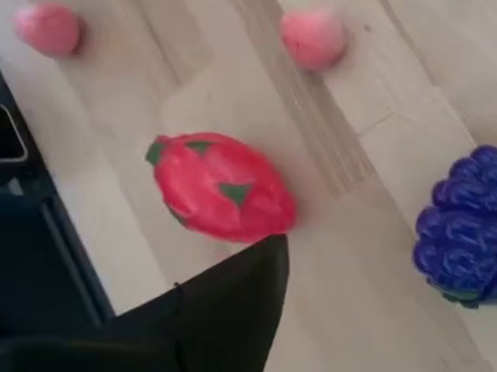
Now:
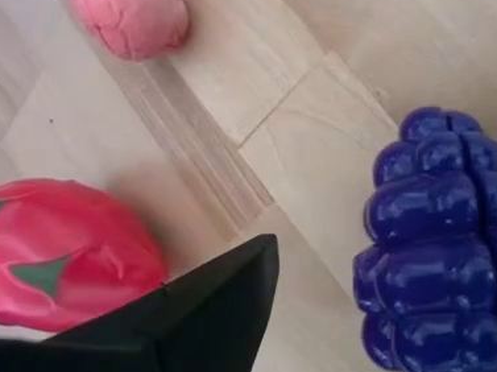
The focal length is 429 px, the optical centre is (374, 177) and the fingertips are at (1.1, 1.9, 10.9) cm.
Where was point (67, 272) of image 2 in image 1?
[251, 194]
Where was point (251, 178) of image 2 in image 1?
[362, 156]
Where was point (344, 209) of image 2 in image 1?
[422, 182]
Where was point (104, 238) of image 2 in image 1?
[266, 178]
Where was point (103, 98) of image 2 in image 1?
[258, 88]
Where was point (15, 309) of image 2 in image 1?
[211, 213]
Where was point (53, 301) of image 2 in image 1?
[238, 211]
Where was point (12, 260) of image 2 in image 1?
[218, 179]
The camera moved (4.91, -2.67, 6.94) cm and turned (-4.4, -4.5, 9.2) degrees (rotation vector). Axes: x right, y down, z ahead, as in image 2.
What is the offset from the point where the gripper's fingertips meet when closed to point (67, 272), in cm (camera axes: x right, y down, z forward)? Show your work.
Match in image 1: (251, 194)
Lens distortion: small
Without the rotation = (251, 194) rotated by (4.4, 4.5, -9.2) degrees = (288, 178)
Disparity in x = 288 − 67 = 221 px
Pixels from centre = 288 − 374 = -86 px
Depth = (focal length × move right − pixels from centre × move ahead) ÷ disparity = (429 × 4.91 − (-86) × 6.94) ÷ 221 = (2106.39 − (-596.84)) ÷ 221 = 2703.23 ÷ 221 = 12.2 cm
Right of the camera = (x − centre x) × depth ÷ focal length = (67 − 374) × 12.2 ÷ 429 = -8.7 cm
Down from the camera = (y − centre y) × depth ÷ focal length = (272 − 177) × 12.2 ÷ 429 = 2.7 cm
Offset = (right, down, depth) − fingertips = (-8.7, 2.7, 12.2) − (1.1, 1.9, 10.9) = (-9.8, 0.8, 1.3) cm
Would closing now pinch that exact spot? no
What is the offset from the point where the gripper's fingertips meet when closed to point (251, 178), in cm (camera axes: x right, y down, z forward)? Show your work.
Match in image 1: (362, 156)
Lens distortion: small
Without the rotation = (362, 156) rotated by (4.4, 4.5, -9.2) degrees = (390, 122)
Disparity in x = 390 − 251 = 139 px
Pixels from centre = 390 − 374 = 16 px
Depth = (focal length × move right − pixels from centre × move ahead) ÷ disparity = (429 × 4.91 − 16 × 6.94) ÷ 139 = (2106.39 − 111.04) ÷ 139 = 1995.35 ÷ 139 = 14.4 cm
Right of the camera = (x − centre x) × depth ÷ focal length = (251 − 374) × 14.4 ÷ 429 = -4.1 cm
Down from the camera = (y − centre y) × depth ÷ focal length = (178 − 177) × 14.4 ÷ 429 = 0.0 cm
Offset = (right, down, depth) − fingertips = (-4.1, 0.0, 14.4) − (1.1, 1.9, 10.9) = (-5.2, -1.9, 3.5) cm
Would closing now pinch that exact spot? no
